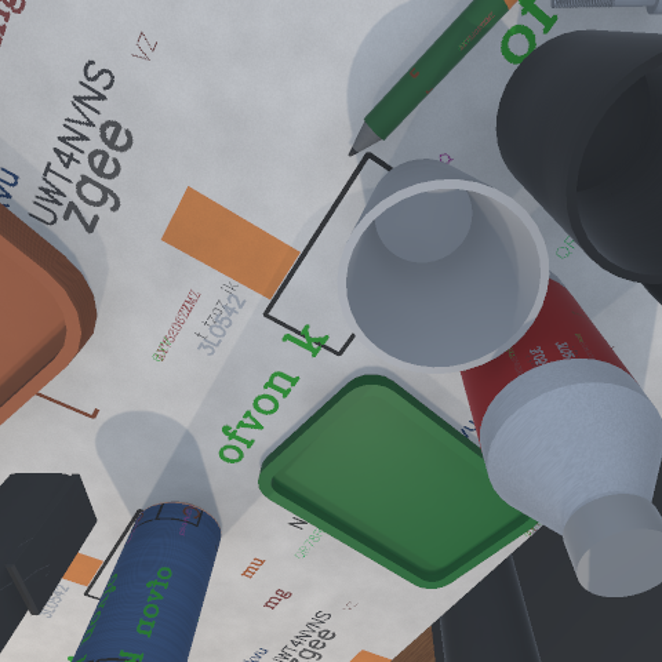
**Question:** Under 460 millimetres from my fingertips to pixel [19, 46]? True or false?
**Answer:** true

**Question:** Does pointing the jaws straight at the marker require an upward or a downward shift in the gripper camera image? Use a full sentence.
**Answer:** In the wrist camera image, pointing straight at the marker requires the gripper to move up.

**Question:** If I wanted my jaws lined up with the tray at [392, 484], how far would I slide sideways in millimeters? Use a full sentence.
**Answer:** The left/right displacement of the tray at [392, 484] relative to the tool tip is 7 millimetres left.

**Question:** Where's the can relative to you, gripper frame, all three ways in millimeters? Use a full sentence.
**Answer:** Expressed in the hand's own frame, the displacement to the can is 129 millimetres left, 186 millimetres down and 116 millimetres forward.

